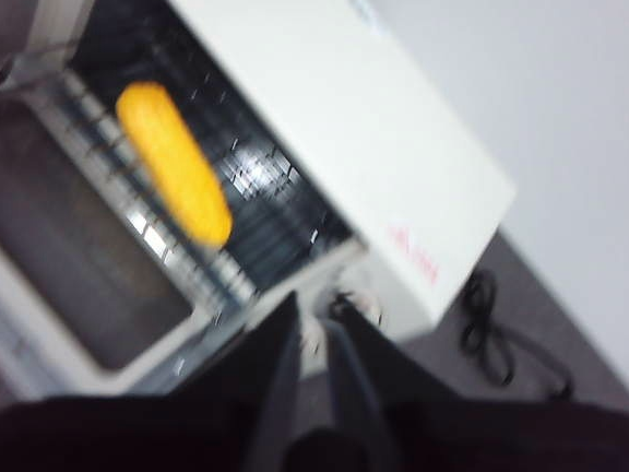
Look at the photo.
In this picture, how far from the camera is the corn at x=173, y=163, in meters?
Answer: The depth is 0.362m.
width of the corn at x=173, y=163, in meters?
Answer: Best guess: 0.043m.
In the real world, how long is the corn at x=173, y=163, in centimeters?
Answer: It measures roughly 13.7cm.
